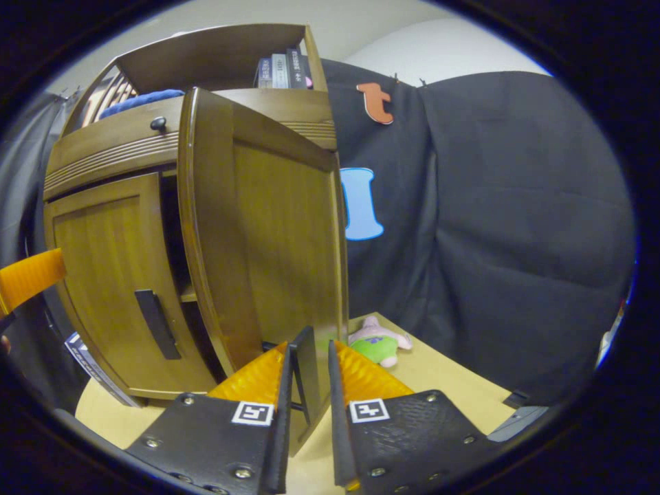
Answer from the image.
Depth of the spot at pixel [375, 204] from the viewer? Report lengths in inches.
Roughly 34.9 inches from the viewpoint.

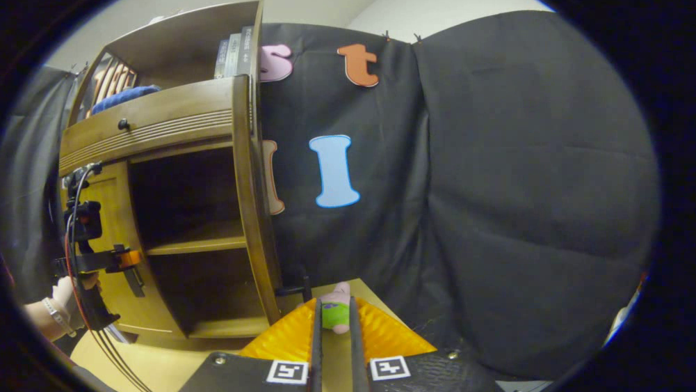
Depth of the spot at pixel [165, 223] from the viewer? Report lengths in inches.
Roughly 21.6 inches from the viewpoint.

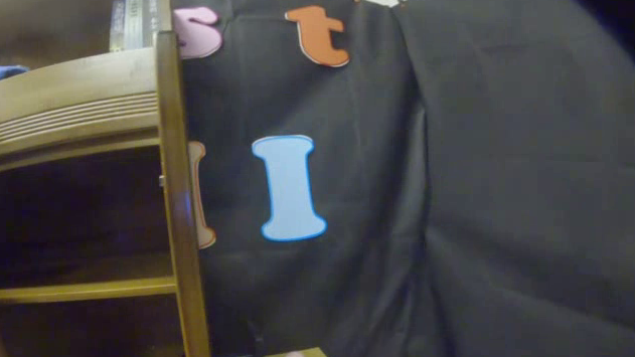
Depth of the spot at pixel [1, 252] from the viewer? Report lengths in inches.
Roughly 18.8 inches from the viewpoint.

